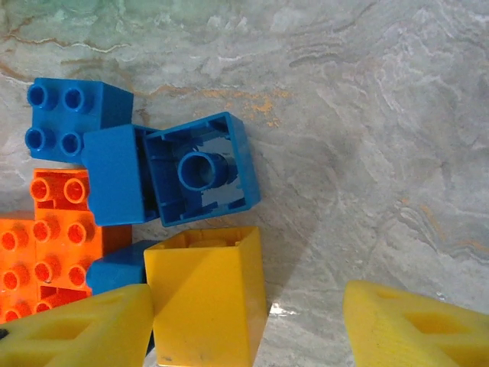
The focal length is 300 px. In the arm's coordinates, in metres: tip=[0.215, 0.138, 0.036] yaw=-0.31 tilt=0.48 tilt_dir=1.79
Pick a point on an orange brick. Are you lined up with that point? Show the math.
Orange brick: pixel (70, 240)
Going straight down, the gripper lands at: (248, 296)
Gap right in the picture: about -0.069 m
Gap up in the picture: about 0.015 m
Picture right, in the arm's axes = (cos(yaw), sin(yaw)) = (cos(-0.31), sin(-0.31)) = (0.952, -0.305)
Picture up, in the arm's axes = (-sin(yaw), cos(yaw)) = (0.305, 0.952)
Move = gap right * picture right + gap up * picture up = -0.069 * (0.952, -0.305) + 0.015 * (0.305, 0.952) = (-0.061, 0.035) m
Goal = tip + move = (0.215, 0.138) + (-0.061, 0.035) = (0.154, 0.173) m
Length of the move = sqrt((-0.061)^2 + 0.035^2) = 0.070 m
Lined up (within 0.02 m)? 0.070 >= 0.02, so no
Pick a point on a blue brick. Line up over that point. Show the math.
Blue brick: pixel (70, 108)
Going straight down, the gripper lands at: (248, 296)
Gap right in the picture: about -0.065 m
Gap up in the picture: about 0.062 m
Picture right, in the arm's axes = (cos(yaw), sin(yaw)) = (cos(-0.31), sin(-0.31)) = (0.952, -0.305)
Picture up, in the arm's axes = (-sin(yaw), cos(yaw)) = (0.305, 0.952)
Move = gap right * picture right + gap up * picture up = -0.065 * (0.952, -0.305) + 0.062 * (0.305, 0.952) = (-0.043, 0.079) m
Goal = tip + move = (0.215, 0.138) + (-0.043, 0.079) = (0.172, 0.217) m
Length of the move = sqrt((-0.043)^2 + 0.079^2) = 0.090 m
Lined up before moving (within 0.02 m)? 0.090 >= 0.02, so no
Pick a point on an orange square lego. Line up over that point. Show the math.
Orange square lego: pixel (17, 248)
Going straight down, the gripper lands at: (248, 296)
Gap right in the picture: about -0.096 m
Gap up in the picture: about 0.010 m
Picture right, in the arm's axes = (cos(yaw), sin(yaw)) = (cos(-0.31), sin(-0.31)) = (0.952, -0.305)
Picture up, in the arm's axes = (-sin(yaw), cos(yaw)) = (0.305, 0.952)
Move = gap right * picture right + gap up * picture up = -0.096 * (0.952, -0.305) + 0.010 * (0.305, 0.952) = (-0.088, 0.039) m
Goal = tip + move = (0.215, 0.138) + (-0.088, 0.039) = (0.127, 0.177) m
Length of the move = sqrt((-0.088)^2 + 0.039^2) = 0.096 m
Lined up before moving (within 0.02 m)? 0.096 >= 0.02, so no
